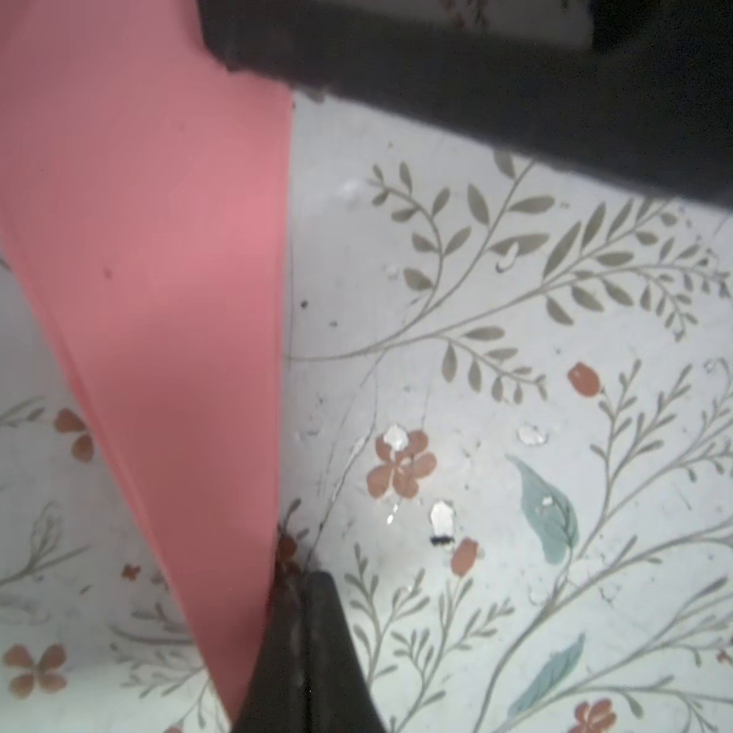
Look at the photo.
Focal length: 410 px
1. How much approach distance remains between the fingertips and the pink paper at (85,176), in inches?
That'd be 0.9 in.
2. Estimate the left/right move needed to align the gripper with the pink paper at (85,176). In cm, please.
It's 4.1 cm to the left.
